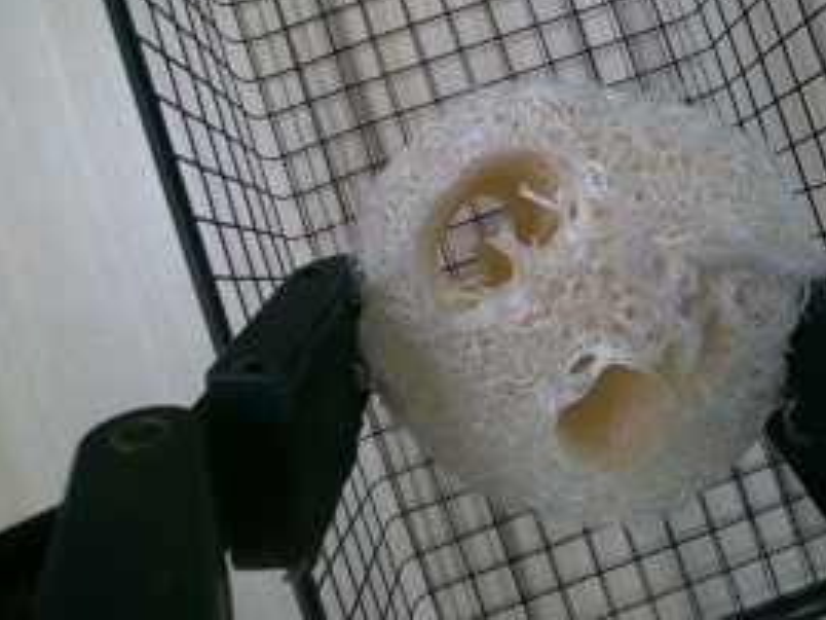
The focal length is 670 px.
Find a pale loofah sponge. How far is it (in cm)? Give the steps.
Pixel: (580, 368)
Edges: (358, 221), (782, 373)
Apparent size = sqrt((782 - 358)^2 + (373 - 221)^2) = 450 px
Physical size ≈ 5.5 cm
Distance from the camera = focal length * physical size / apparent size = 670 * 5.5 / 450 = 8.2 cm
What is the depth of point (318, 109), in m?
0.21
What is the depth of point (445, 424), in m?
0.08
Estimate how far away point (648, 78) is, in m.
0.22
